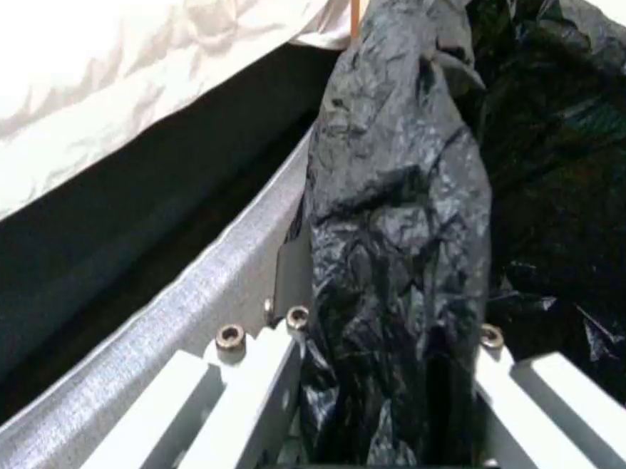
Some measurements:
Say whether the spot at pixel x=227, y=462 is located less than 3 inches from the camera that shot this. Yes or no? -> Yes
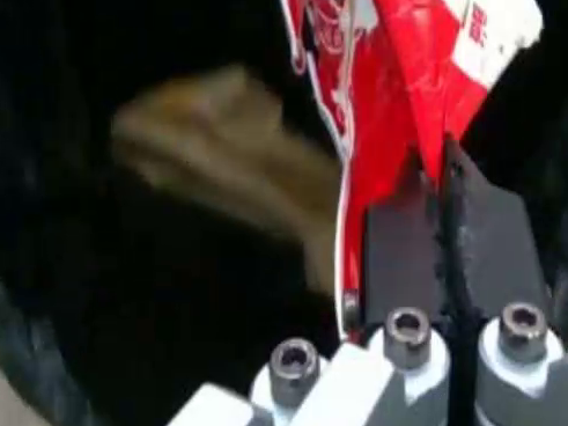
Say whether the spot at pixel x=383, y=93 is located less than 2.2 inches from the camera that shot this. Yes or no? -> No
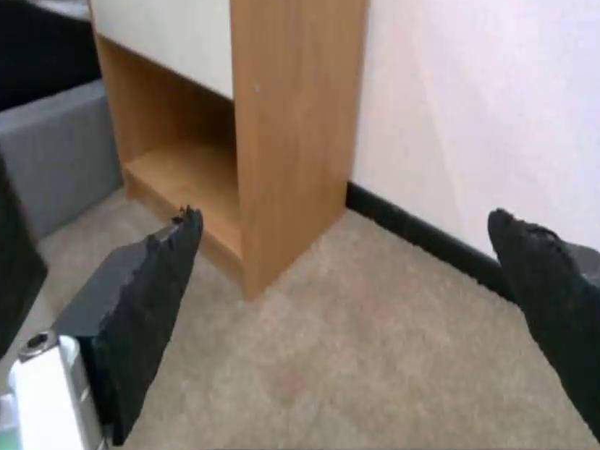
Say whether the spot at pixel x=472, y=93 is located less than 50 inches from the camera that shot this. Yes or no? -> Yes
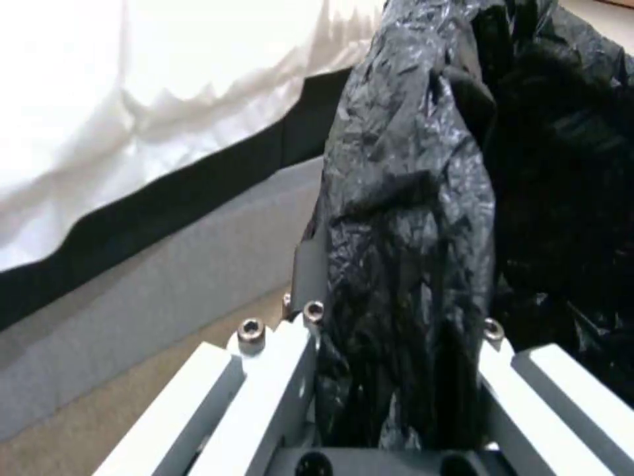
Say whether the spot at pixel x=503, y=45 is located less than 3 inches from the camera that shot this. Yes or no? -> No
